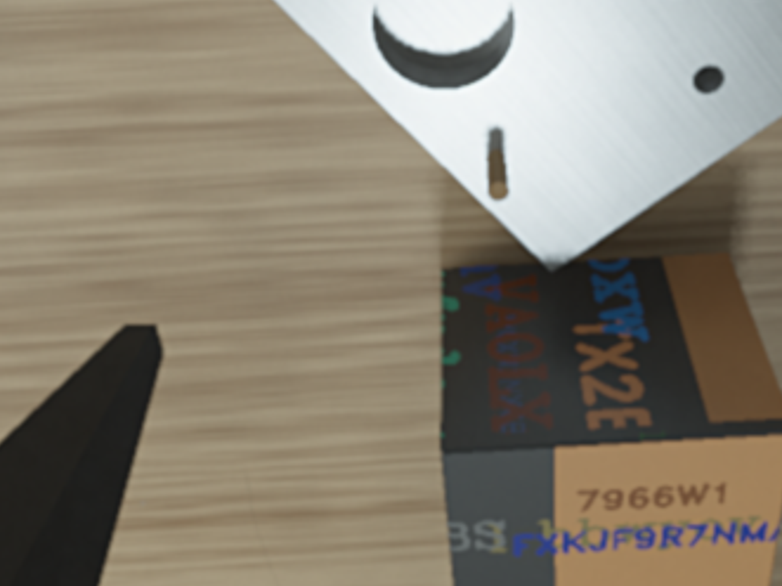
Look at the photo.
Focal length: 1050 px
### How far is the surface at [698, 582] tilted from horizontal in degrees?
Roughly 0 degrees

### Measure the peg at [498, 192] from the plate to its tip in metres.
Roughly 0.013 m

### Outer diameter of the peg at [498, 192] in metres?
Roughly 0.005 m

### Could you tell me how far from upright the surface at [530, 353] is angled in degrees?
Roughly 0 degrees

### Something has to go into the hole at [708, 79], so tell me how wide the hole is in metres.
Roughly 0.007 m

